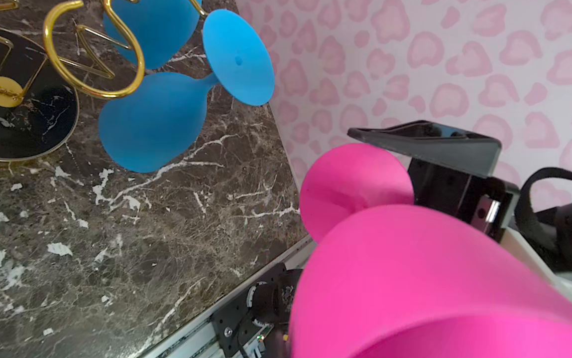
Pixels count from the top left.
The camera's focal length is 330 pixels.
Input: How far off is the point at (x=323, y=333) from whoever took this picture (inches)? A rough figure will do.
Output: 3 inches
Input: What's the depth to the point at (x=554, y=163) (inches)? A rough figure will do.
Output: 24 inches
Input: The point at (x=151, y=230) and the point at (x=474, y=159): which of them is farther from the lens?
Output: the point at (x=151, y=230)
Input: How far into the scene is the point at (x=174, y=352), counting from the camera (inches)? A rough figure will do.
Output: 19 inches
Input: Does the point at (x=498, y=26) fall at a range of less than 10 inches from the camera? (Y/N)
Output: N
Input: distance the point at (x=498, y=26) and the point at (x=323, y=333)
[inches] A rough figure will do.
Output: 28 inches
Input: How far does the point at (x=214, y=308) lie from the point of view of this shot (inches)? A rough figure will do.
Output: 22 inches
